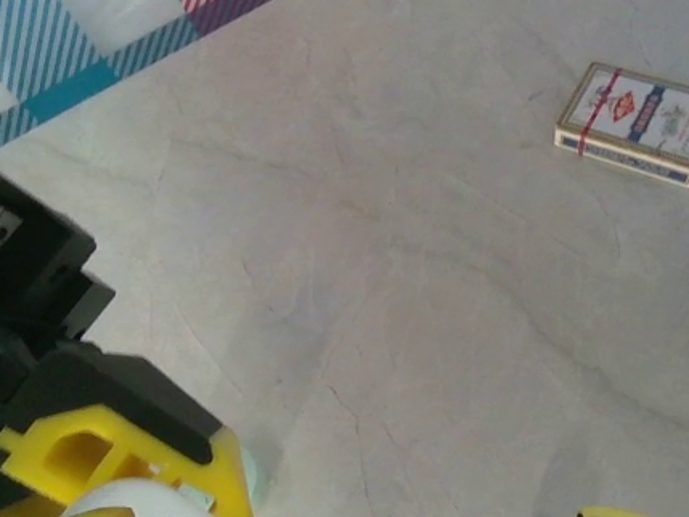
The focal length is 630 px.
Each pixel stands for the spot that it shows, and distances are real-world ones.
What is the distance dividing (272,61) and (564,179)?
0.833 ft

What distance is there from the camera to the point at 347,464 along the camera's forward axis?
0.351 metres

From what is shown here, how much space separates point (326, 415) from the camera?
36.8cm

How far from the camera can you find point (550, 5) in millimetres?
484

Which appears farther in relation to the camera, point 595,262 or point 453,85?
point 453,85

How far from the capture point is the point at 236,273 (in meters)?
0.431

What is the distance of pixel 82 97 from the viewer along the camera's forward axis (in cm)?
61.2

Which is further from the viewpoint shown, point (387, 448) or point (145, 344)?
point (145, 344)

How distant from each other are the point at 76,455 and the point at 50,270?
0.140 feet

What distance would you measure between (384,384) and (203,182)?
0.700ft

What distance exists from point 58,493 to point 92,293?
5.3 centimetres

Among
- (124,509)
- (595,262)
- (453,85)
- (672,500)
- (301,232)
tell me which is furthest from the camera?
(453,85)

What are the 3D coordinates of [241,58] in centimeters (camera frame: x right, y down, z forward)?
(-8.5, -16.4, 53.3)

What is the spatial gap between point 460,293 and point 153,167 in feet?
0.858

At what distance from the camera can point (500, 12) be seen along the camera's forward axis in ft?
1.614

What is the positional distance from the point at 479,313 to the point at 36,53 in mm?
450

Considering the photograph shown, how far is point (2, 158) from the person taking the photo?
0.543 metres

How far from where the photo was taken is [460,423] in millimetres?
348

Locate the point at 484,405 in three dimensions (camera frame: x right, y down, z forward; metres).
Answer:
(0.079, 0.083, 0.350)

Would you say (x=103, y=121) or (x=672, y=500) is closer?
(x=672, y=500)

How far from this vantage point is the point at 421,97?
1.538ft

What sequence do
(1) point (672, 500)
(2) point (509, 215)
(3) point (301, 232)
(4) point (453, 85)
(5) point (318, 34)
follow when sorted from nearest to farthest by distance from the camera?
1. (1) point (672, 500)
2. (2) point (509, 215)
3. (3) point (301, 232)
4. (4) point (453, 85)
5. (5) point (318, 34)

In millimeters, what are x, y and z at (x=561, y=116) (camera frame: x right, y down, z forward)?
(139, -91, 410)
